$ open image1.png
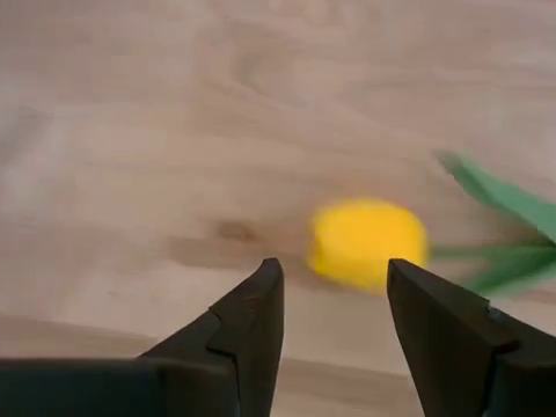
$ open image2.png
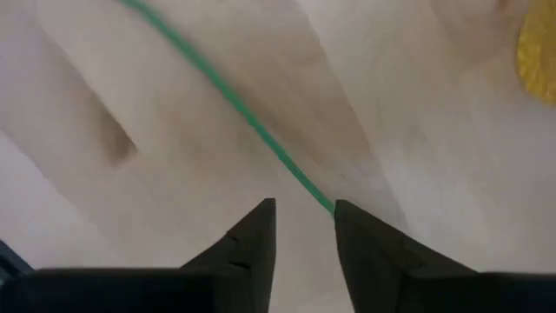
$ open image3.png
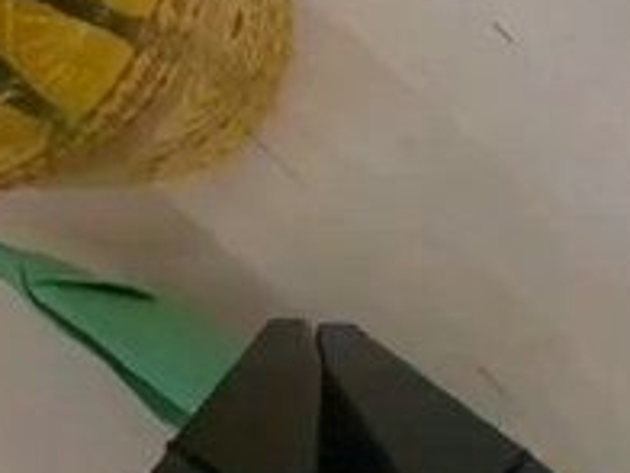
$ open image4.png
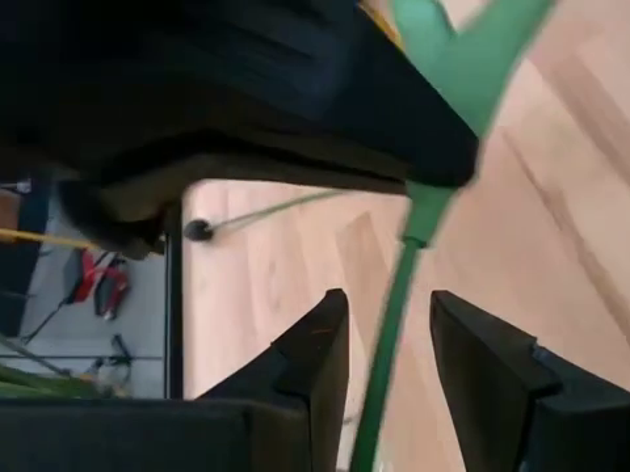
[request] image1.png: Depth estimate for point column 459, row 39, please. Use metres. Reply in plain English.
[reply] 0.153 m from the camera.
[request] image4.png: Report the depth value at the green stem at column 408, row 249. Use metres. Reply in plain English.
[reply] 0.084 m, roughly.
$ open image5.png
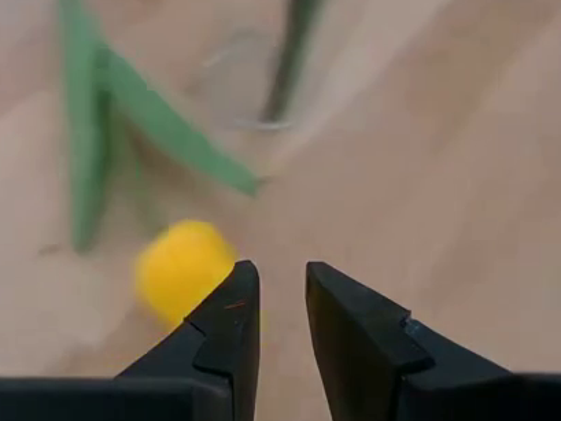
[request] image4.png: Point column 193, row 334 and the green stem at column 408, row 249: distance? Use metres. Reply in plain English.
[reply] The distance is about 0.565 m.
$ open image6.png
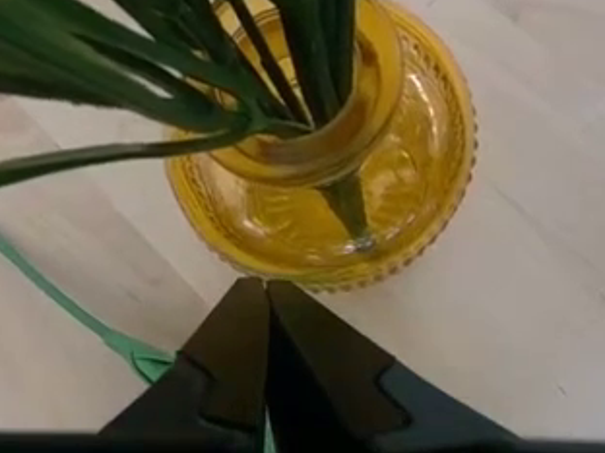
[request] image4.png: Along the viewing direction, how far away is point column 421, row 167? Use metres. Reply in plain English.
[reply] Roughly 0.082 m from the viewpoint.
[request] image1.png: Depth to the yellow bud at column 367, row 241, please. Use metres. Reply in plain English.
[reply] It's roughly 0.134 m from the lens.
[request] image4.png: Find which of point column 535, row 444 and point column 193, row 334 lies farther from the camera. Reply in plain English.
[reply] Probably point column 193, row 334.
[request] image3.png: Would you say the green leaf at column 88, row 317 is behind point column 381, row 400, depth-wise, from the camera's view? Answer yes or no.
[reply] Yes.
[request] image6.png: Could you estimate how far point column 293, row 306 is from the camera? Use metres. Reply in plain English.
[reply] 0.091 m, roughly.
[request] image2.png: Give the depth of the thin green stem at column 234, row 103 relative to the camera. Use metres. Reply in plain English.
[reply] Close to 0.121 m.
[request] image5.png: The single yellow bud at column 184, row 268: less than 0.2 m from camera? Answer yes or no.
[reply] Yes.
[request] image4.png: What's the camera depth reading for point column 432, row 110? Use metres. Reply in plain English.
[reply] Depth: 0.084 m.
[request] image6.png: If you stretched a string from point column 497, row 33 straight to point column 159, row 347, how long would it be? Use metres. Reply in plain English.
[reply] My estimate is 0.155 m.
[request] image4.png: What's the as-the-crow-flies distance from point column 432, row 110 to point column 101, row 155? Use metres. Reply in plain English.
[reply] I get 0.065 m.
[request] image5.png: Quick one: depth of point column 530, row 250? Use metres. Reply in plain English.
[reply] Estimated at 0.208 m.
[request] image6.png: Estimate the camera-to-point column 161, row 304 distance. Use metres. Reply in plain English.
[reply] Close to 0.215 m.
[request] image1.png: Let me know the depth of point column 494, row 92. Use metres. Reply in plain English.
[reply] I'd say 0.153 m.
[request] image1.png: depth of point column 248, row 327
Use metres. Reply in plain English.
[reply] That's 0.066 m.
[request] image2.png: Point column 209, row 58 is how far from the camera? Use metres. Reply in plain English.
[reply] It's about 0.114 m away.
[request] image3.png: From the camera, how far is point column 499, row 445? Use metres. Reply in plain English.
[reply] It's about 0.077 m away.
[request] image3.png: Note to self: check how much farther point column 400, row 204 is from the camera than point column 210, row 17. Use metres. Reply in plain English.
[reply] Close to 0.063 m.
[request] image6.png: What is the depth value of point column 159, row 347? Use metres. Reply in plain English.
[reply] About 0.213 m from the camera.
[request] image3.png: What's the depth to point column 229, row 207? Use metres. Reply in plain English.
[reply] 0.201 m, roughly.
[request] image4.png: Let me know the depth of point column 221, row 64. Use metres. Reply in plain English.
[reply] 0.068 m.
